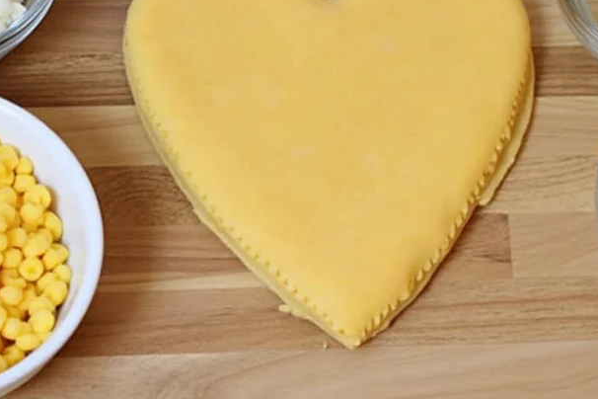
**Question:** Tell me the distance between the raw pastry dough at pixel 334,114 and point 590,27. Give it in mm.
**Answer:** Just about 106 mm.

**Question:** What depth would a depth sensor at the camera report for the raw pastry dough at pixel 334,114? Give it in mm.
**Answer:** Approximately 664 mm.

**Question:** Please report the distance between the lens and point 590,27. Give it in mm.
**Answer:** 688 mm.

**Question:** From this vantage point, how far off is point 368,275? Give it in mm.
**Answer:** Approximately 644 mm.

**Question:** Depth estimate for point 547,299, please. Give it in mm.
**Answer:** About 663 mm from the camera.

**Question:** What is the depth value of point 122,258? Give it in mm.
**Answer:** Approximately 658 mm.

